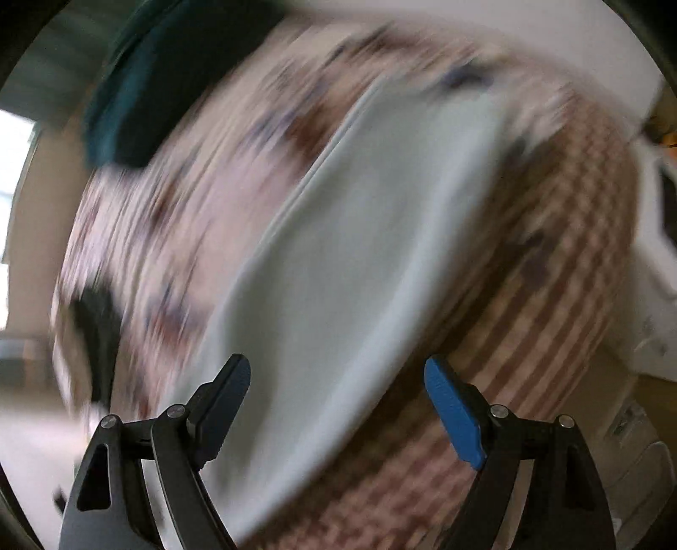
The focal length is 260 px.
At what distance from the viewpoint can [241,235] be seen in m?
0.28

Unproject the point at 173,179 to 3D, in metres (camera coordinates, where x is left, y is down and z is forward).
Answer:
(0.278, -0.182, 0.349)

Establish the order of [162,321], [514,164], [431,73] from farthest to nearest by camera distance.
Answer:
[162,321]
[431,73]
[514,164]

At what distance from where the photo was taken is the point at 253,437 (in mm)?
211

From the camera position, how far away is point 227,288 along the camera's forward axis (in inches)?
10.85

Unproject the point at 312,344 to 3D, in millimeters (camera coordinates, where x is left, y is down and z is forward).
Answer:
(21, 46, 206)

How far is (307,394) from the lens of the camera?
0.20m

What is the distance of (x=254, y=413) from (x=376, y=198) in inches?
8.58

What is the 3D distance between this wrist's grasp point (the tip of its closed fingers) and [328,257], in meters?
0.10

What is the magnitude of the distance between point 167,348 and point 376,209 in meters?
0.33

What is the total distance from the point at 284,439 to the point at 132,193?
1.793ft

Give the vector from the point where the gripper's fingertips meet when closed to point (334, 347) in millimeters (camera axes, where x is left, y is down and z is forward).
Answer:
(5, 11, 71)

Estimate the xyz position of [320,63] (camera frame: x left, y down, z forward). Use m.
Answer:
(0.028, -0.349, 0.295)

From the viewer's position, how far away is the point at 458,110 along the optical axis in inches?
7.28

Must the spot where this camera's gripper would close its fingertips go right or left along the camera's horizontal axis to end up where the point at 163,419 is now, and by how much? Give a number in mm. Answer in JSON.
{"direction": "left", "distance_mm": 59}

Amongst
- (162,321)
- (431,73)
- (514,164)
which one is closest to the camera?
(514,164)

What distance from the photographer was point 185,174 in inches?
13.36

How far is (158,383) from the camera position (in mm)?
302

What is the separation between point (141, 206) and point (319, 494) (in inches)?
21.20

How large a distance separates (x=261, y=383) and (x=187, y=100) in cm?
59.6

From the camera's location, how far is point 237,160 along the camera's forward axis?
30.4cm

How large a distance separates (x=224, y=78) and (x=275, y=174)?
353 millimetres

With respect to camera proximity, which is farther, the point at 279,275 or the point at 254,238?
the point at 254,238

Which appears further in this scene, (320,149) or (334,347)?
(320,149)

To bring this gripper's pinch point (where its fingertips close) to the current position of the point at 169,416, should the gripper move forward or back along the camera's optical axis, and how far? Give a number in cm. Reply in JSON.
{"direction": "back", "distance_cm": 6.3}

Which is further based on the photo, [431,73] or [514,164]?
[431,73]

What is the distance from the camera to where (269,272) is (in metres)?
0.21
